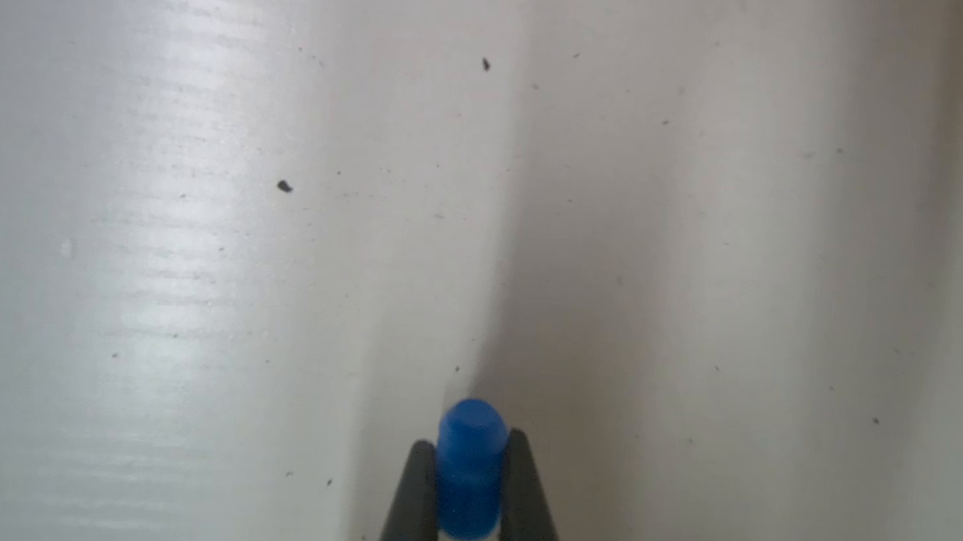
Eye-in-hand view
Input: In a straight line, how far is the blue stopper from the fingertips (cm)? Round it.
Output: 1 cm
